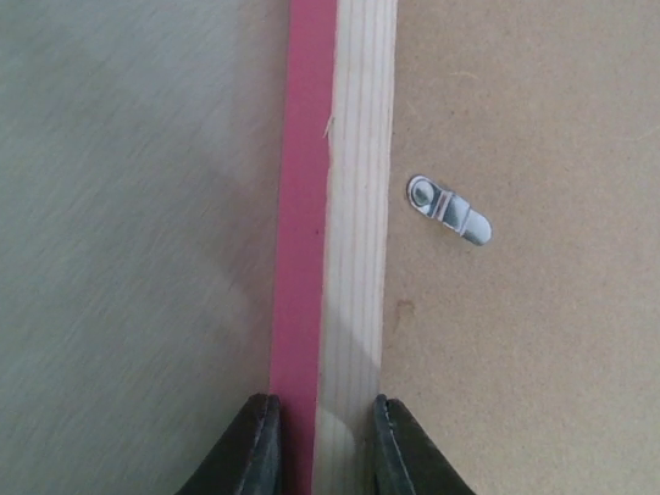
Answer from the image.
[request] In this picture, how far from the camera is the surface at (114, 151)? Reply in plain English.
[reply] Maybe 0.078 meters.
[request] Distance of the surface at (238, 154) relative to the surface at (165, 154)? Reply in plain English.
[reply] Looks like 0.015 meters.
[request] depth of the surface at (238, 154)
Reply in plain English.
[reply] Around 0.093 meters.
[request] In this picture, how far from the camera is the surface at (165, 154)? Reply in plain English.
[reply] About 0.084 meters.
